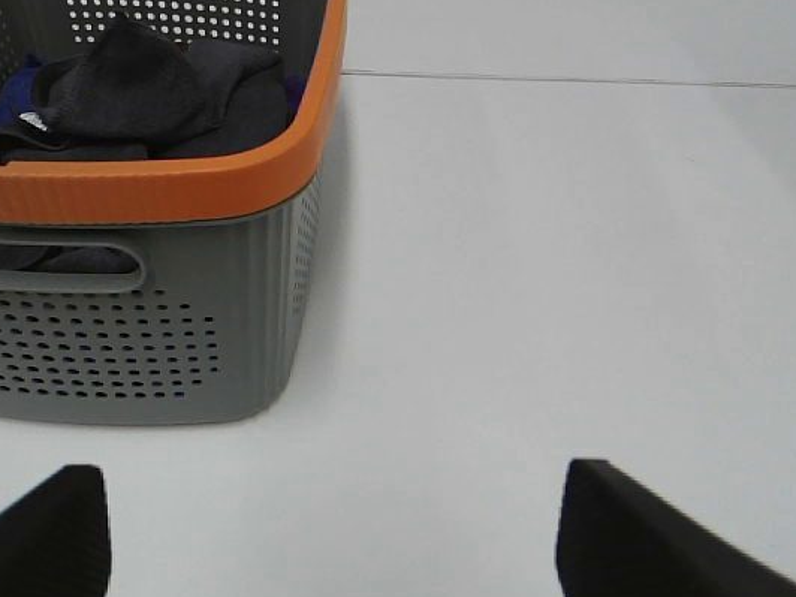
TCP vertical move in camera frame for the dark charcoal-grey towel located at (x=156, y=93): up
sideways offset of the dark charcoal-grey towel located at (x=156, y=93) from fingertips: left 100 millimetres
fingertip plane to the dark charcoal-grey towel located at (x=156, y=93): 363 millimetres
